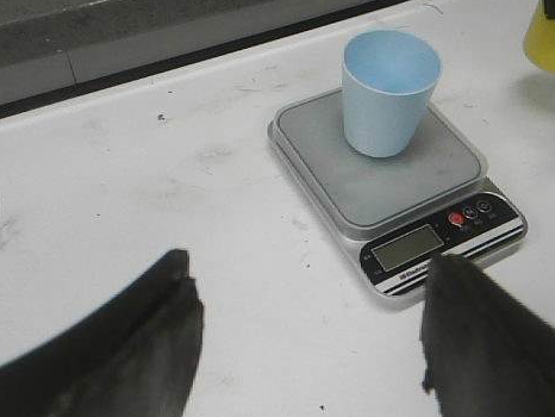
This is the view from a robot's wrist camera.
Query: At what distance from the camera does the point at 260,117 appear? Report lengths in mm. Reply in plain English.
Result: From where the picture was taken, the point at 260,117 is about 555 millimetres away.
Query: Is it more than 300 millimetres from the camera to the point at 411,144?
Result: Yep
Query: How far away does the point at 331,416 sit from the point where this was shot? Report lengths in mm. Reply in plain English.
Result: The point at 331,416 has a depth from the camera of 390 millimetres.
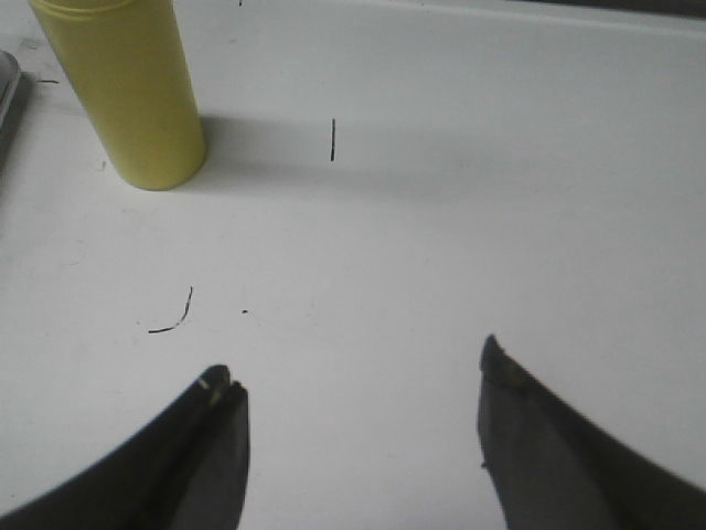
Query: At what distance from the camera does the point at 466,155 appear? Report lengths in mm. Reply in plain English.
Result: From where the picture was taken, the point at 466,155 is about 407 millimetres away.
Query: Is it more than 180 millimetres from the camera to the point at 143,233?
Result: Yep
Query: How far away does the point at 608,209 sit from the point where this was shot? Report lengths in mm. Reply in plain English.
Result: The point at 608,209 has a depth from the camera of 397 millimetres.
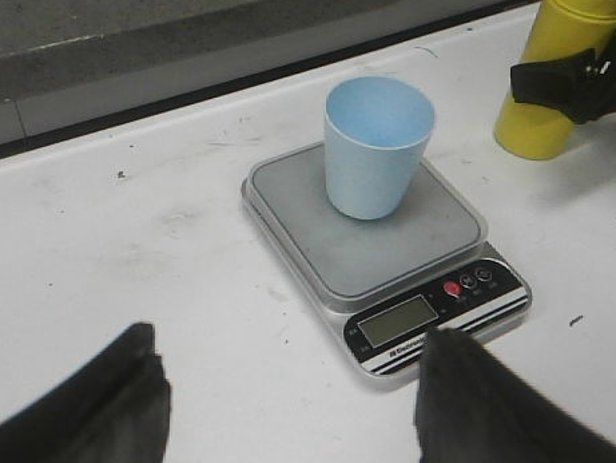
Query: At what distance from the camera does the point at 43,372 appear? Report lengths in mm. Reply in plain English.
Result: From where the picture was taken, the point at 43,372 is about 425 millimetres away.
Query: Is it more than 1000 millimetres from the camera to the point at 287,222?
Result: Nope
Query: How far away does the point at 254,320 sit from the point where this was shot? Report lengths in mm. Reply in plain English.
Result: The point at 254,320 has a depth from the camera of 461 millimetres.
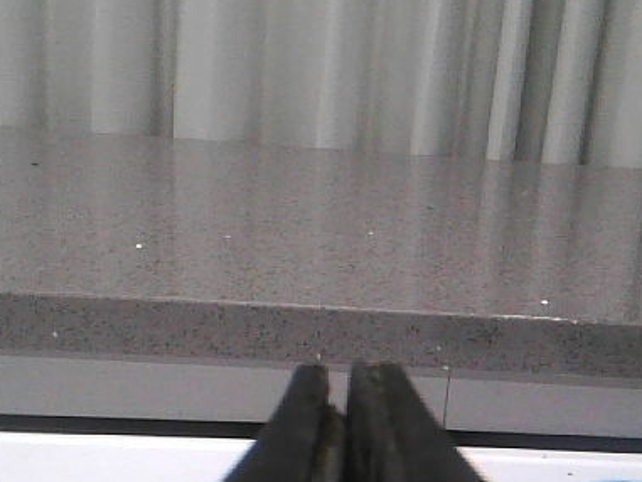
Query: At what distance from the camera does the point at 53,449 appear? Report lengths in mm. Reply in plain English.
Result: From where the picture was taken, the point at 53,449 is about 532 millimetres away.
Query: Is it more than 2000 millimetres from the camera to the point at 302,93?
Result: Nope
Query: How far away does the point at 54,26 sit from the point where this was shot? Report lengths in mm. Reply in plain English.
Result: The point at 54,26 has a depth from the camera of 1128 millimetres.
